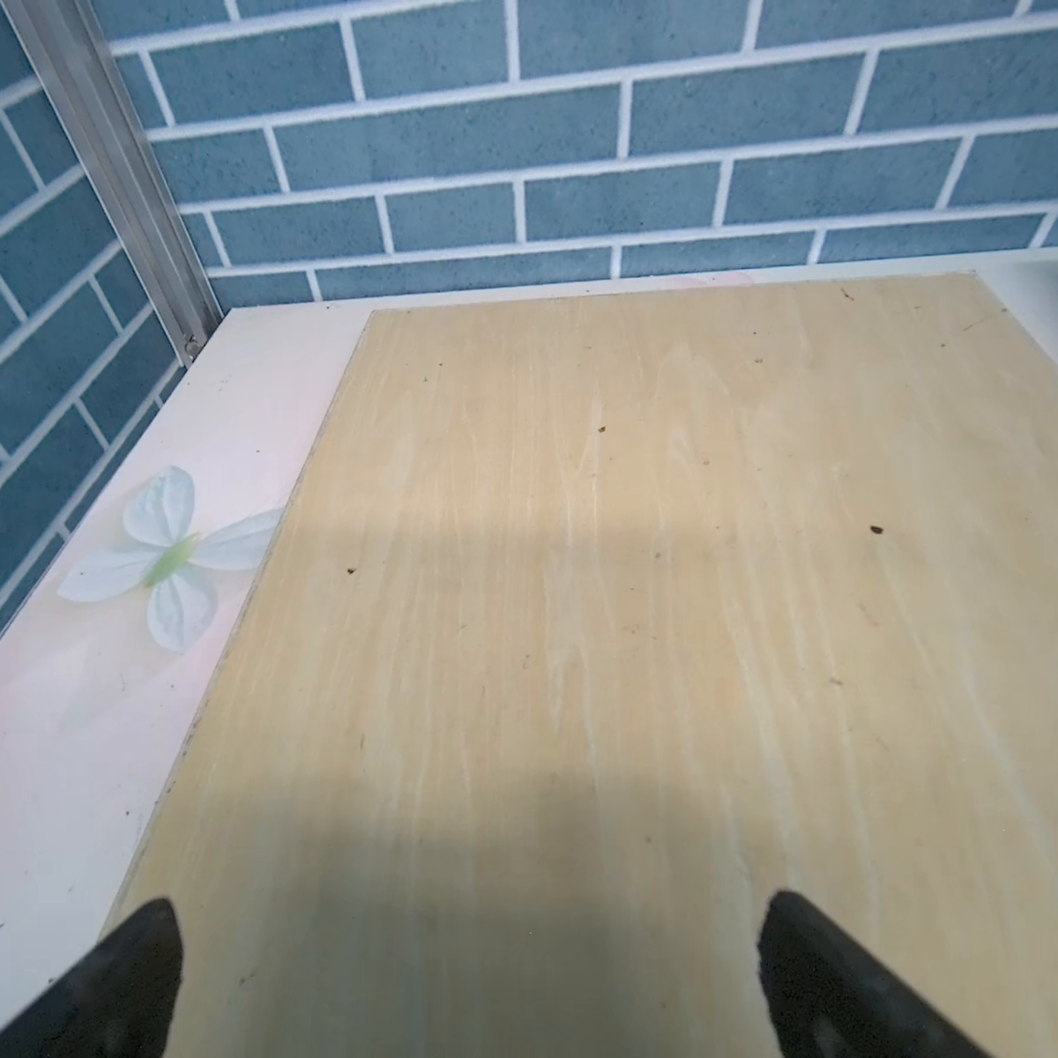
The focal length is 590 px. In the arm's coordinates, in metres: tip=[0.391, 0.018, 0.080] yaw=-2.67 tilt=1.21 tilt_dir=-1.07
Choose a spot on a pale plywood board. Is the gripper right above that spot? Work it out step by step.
Pale plywood board: at (651, 596)
Spot straight below the gripper: (496, 976)
Gap right in the image ≈ 0.055 m
Gap up in the image ≈ 0.098 m
Image right, in the arm's axes = (cos(yaw), sin(yaw)) = (cos(-2.67), sin(-2.67)) = (-0.891, -0.454)
Image up, in the arm's axes = (-sin(yaw), cos(yaw)) = (0.454, -0.891)
Move = gap right · image right + gap up · image up = 0.055 · (-0.891, -0.454) + 0.098 · (0.454, -0.891) = (-0.005, -0.112) m
Goal = tip + move = (0.391, 0.018) + (-0.005, -0.112) = (0.386, -0.094) m
Distance to move = √((-0.005)² + (-0.112)²) = 0.112 m
Lined up (within 0.02 m)? 0.112 ≥ 0.02, so no
